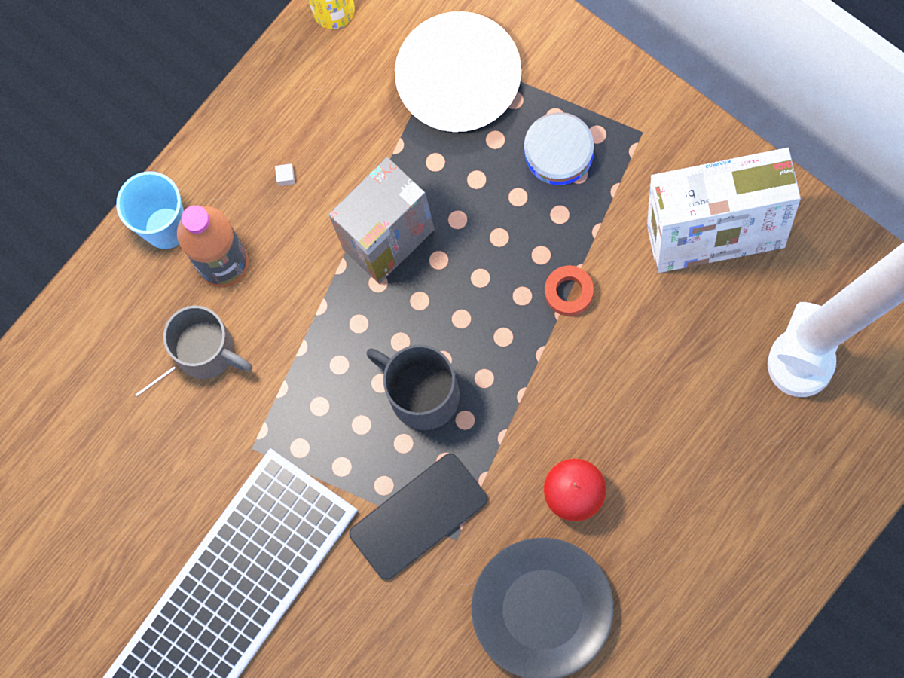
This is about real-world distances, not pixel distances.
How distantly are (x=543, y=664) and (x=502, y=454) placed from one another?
0.26 meters

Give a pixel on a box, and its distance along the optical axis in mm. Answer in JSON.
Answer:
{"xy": [722, 209], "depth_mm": 2552}

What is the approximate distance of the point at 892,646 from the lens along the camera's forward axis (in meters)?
3.52

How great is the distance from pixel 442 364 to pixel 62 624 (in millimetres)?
552

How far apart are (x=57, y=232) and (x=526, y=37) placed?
119.7 cm

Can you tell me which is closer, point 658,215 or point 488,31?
point 658,215

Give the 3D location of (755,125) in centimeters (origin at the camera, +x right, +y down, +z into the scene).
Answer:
(41.6, -29.3, 310.7)

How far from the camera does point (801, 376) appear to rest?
2676 millimetres

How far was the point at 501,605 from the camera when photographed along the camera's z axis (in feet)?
8.79

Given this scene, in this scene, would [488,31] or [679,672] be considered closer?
[679,672]

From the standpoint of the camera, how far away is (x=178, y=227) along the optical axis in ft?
8.73

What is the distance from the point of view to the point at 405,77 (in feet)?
9.25

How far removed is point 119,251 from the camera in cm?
281.0

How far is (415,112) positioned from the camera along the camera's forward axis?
280.4cm

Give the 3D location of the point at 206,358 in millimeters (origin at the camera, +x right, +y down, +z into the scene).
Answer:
(-300, 23, 2769)

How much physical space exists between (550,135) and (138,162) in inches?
46.82

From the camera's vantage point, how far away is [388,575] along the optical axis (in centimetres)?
269.2
